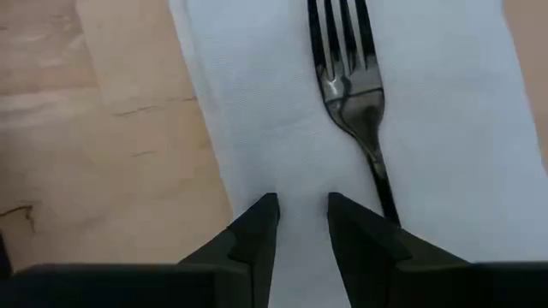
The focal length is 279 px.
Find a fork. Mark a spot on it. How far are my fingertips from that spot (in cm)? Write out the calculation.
Where the fingertips would meet: pixel (301, 205), depth ~ 11.0 cm
Fork: pixel (358, 102), depth ~ 10.6 cm
Ahead = object depth - fingertip depth = 10.6 - 11.0 = -0.4 cm
Right of the fingertips ~ 2.1 cm
Down from the fingertips ~ -4.0 cm
Distance = sqrt(ahead**2 + right**2 + down**2) = sqrt((-0.4)**2 + 2.1**2 + (-4.0)**2) = 4.5 cm
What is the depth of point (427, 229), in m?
0.109
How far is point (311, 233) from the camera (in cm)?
11.0
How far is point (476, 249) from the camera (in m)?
0.109
